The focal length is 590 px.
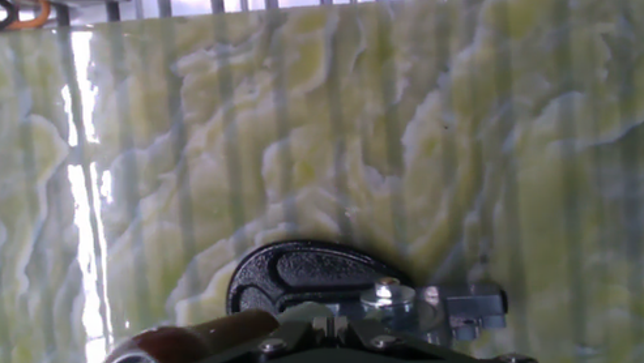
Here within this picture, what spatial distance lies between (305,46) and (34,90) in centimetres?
21.0

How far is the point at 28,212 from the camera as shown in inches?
18.38

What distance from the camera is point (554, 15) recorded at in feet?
1.304

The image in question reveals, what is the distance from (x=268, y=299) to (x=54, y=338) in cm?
18.1

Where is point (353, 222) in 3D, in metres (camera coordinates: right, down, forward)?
(0.023, 0.030, 0.432)

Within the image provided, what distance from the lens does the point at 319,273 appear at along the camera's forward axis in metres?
0.423

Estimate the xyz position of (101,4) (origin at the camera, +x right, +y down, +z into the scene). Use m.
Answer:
(-0.164, -0.131, 0.442)

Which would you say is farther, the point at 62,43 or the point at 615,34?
the point at 62,43

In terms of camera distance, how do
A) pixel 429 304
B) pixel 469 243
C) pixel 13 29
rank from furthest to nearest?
pixel 13 29
pixel 469 243
pixel 429 304

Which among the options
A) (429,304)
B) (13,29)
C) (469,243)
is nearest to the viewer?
(429,304)

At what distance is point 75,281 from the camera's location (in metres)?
0.468

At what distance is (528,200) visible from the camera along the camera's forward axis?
0.413 metres

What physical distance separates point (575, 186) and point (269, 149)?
0.717ft

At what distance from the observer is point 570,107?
15.85 inches

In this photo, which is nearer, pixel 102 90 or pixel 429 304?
pixel 429 304

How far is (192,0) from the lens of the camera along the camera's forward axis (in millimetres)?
432

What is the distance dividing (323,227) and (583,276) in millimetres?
187

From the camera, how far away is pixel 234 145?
439 mm

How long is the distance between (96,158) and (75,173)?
0.067 feet

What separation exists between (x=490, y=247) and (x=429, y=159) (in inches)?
3.01

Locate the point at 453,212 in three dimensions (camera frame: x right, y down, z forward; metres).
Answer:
(0.095, 0.022, 0.421)

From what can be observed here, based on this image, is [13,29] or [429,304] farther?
[13,29]

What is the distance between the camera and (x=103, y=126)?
0.451 m
